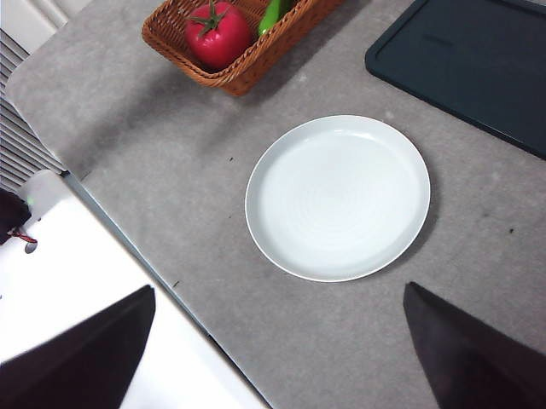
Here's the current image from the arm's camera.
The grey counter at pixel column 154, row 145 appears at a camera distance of 51 cm.
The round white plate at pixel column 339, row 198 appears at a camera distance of 40 cm.
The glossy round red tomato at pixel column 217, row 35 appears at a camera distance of 48 cm.
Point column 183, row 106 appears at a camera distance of 53 cm.
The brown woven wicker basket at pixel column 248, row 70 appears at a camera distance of 47 cm.
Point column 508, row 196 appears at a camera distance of 35 cm.
